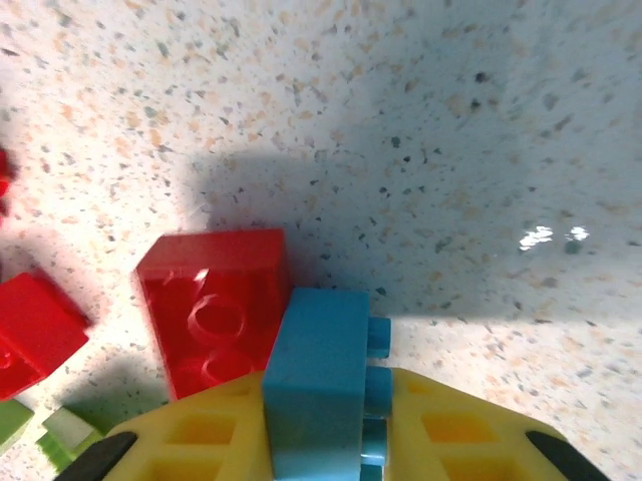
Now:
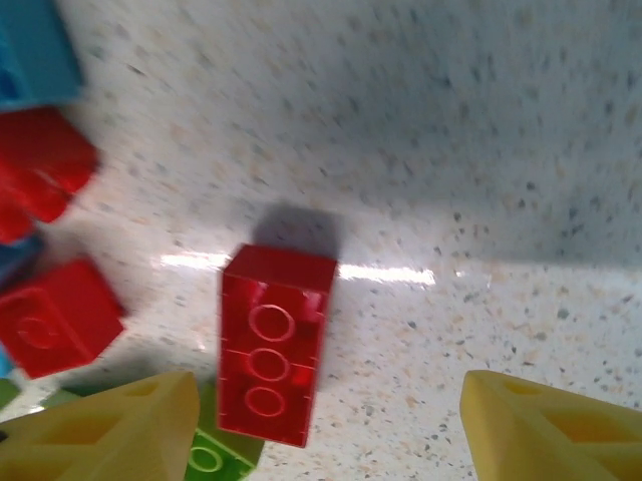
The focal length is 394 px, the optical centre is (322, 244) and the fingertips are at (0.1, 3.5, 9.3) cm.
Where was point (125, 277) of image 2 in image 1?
[78, 283]
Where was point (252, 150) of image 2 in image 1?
[147, 115]
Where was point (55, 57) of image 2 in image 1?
out of view
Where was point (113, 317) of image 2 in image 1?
[77, 328]
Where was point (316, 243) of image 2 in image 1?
[245, 211]
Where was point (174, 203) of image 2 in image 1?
[94, 195]
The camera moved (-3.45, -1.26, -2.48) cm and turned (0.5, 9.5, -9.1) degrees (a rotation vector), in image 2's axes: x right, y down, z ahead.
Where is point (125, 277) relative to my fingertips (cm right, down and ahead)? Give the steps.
Same point in image 1: (78, 283)
Lens distortion: small
Corrected for the turn = (78, 283) rotated by (-0.5, -9.5, 9.1) degrees = (-28, 242)
Parallax in x = -28 - 125 = -153 px
Pixels from centre = -28 - 322 = -350 px
Depth = (focal length · move right - pixels from centre · move ahead) / parallax = (394 · (-3.45) - (-350) · (-2.48)) / (-153) = (-1359.3 - 868) / (-153) = -2227.3 / (-153) = 14.6 cm
Right of the camera = (x - centre x) · depth / focal length = (125 - 322) · 14.6 / 394 = -7.3 cm
Down from the camera = (y - centre y) · depth / focal length = (277 - 244) · 14.6 / 394 = 1.2 cm
Offset = (right, down, depth) - fingertips = (-7.3, 1.2, 14.6) - (0.1, 3.5, 9.3) = (-7.4, -2.3, 5.3) cm
Between the fingers? no
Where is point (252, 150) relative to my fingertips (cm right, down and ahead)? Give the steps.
Same point in image 1: (147, 115)
Lens distortion: small
Corrected for the turn = (147, 115) rotated by (-0.5, -9.5, 9.1) degrees = (88, 74)
Parallax in x = 88 - 252 = -164 px
Pixels from centre = 88 - 322 = -234 px
Depth = (focal length · move right - pixels from centre · move ahead) / parallax = (394 · (-3.45) - (-234) · (-2.48)) / (-164) = (-1359.3 - 580.32) / (-164) = -1939.62 / (-164) = 11.8 cm
Right of the camera = (x - centre x) · depth / focal length = (252 - 322) · 11.8 / 394 = -2.1 cm
Down from the camera = (y - centre y) · depth / focal length = (150 - 244) · 11.8 / 394 = -2.8 cm
Offset = (right, down, depth) - fingertips = (-2.1, -2.8, 11.8) - (0.1, 3.5, 9.3) = (-2.2, -6.3, 2.5) cm
Between the fingers? no
